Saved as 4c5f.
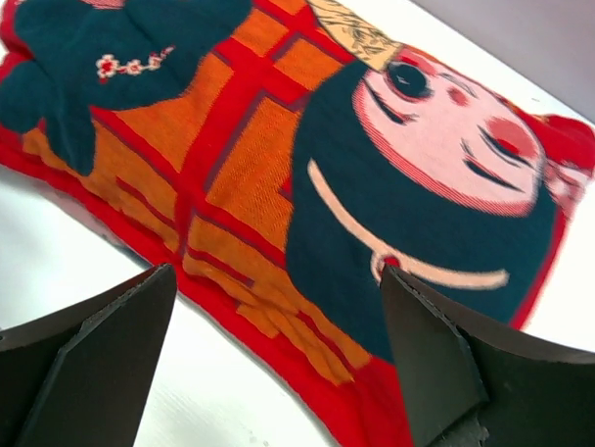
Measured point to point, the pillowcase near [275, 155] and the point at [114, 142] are 15 cm apart.
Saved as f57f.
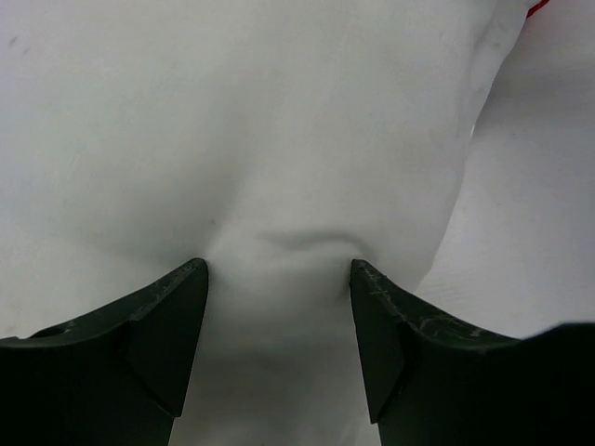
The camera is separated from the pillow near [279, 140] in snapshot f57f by 15 cm.
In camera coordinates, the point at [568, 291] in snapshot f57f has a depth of 26 cm.
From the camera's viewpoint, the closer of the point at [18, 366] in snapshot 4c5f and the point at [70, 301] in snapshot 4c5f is the point at [18, 366] in snapshot 4c5f.
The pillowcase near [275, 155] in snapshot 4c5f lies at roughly 30 cm from the camera.
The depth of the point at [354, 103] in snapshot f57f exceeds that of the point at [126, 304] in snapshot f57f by 6 cm.
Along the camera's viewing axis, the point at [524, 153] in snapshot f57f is 27 cm out.
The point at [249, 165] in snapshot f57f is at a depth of 15 cm.
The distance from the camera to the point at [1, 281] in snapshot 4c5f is 45 cm.
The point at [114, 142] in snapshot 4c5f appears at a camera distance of 34 cm.
